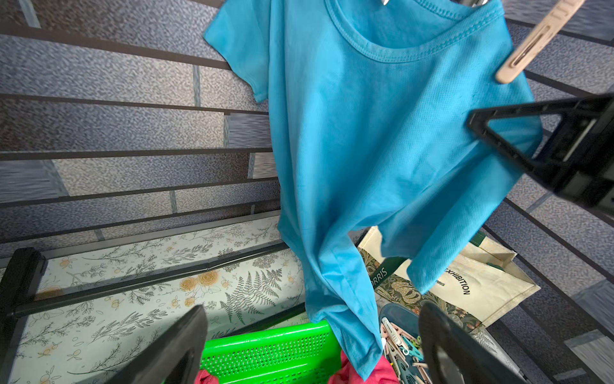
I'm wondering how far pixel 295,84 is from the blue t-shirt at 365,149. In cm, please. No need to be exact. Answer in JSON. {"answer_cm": 13}
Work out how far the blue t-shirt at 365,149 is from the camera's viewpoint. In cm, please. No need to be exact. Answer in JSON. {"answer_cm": 30}
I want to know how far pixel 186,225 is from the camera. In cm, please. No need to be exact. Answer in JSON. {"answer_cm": 60}
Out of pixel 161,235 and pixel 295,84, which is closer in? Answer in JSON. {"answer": "pixel 295,84"}
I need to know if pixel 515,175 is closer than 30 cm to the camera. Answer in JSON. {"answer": true}
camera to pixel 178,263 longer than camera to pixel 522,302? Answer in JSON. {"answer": false}
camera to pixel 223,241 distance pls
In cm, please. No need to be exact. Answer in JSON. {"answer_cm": 57}
